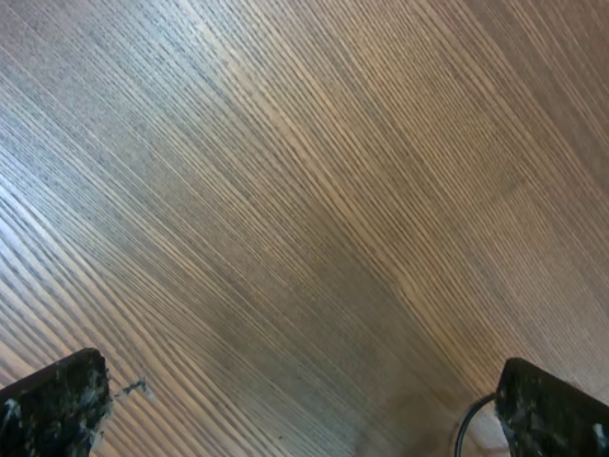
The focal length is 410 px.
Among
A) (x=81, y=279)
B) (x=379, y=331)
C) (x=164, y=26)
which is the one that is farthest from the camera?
(x=379, y=331)

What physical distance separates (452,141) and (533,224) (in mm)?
74

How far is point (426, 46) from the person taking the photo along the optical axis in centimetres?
21.8

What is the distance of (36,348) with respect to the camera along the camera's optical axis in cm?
23.9

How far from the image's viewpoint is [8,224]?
22.1 cm

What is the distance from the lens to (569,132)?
23.6 cm

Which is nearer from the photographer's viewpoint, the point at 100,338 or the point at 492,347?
the point at 100,338

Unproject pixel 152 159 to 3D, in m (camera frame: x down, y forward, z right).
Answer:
(-0.037, 0.220, -0.081)

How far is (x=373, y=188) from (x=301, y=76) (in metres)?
0.07

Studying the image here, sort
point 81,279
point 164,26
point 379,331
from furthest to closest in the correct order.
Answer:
point 379,331 > point 81,279 > point 164,26

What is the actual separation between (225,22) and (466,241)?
0.18 meters

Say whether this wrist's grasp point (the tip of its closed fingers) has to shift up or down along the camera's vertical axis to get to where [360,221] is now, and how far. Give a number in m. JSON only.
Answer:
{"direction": "up", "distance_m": 0.038}

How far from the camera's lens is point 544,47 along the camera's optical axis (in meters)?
0.22

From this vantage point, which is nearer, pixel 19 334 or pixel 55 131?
pixel 55 131

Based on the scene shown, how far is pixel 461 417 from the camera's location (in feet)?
0.90

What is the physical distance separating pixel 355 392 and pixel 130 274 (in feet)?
0.52

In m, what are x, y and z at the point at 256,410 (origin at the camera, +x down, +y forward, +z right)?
(0.116, 0.261, -0.030)

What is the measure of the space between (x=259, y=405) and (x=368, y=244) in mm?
124

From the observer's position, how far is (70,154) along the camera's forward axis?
21.6cm

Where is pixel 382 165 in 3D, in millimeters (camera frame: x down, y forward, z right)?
(-35, 231, 44)

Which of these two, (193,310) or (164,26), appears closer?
(164,26)

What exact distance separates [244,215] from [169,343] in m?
0.09

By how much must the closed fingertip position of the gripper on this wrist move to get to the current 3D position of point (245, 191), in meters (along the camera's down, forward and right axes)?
(-0.055, 0.133, -0.032)

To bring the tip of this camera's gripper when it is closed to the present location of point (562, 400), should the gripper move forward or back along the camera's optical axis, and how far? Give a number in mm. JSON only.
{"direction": "back", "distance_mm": 22}

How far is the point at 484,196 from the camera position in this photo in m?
0.24

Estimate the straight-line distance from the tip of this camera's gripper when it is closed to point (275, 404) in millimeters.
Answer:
184

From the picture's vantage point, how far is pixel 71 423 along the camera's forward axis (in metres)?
0.08
